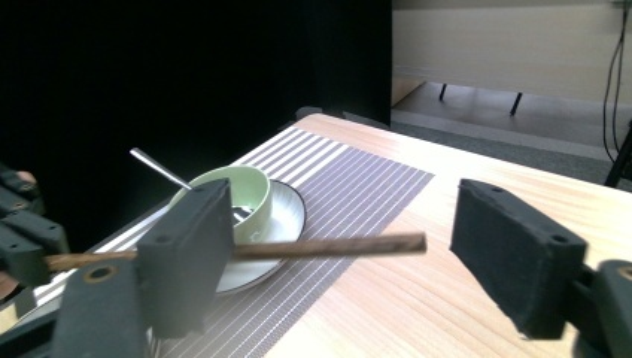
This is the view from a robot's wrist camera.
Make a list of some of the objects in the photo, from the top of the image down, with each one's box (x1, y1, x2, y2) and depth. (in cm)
- striped placemat: [161, 128, 432, 358], 44.2 cm
- metal spoon: [130, 148, 192, 191], 38.8 cm
- green bowl: [168, 166, 271, 245], 40.4 cm
- white plate: [216, 180, 306, 295], 40.9 cm

